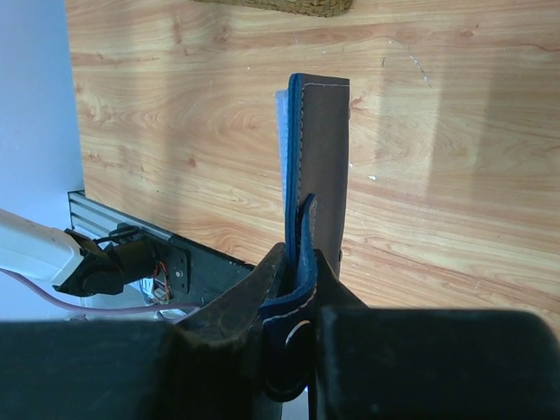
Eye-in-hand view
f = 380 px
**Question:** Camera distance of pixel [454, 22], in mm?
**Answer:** 281 millimeters

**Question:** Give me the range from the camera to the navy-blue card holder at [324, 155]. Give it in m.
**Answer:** 0.130 meters

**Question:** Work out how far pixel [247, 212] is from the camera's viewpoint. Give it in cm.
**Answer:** 48.0 centimeters

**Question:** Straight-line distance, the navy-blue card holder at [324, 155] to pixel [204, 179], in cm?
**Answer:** 41.0 centimeters

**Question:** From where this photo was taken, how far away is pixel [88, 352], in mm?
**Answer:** 34 millimeters

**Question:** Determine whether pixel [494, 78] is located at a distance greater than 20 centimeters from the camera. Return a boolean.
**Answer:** true

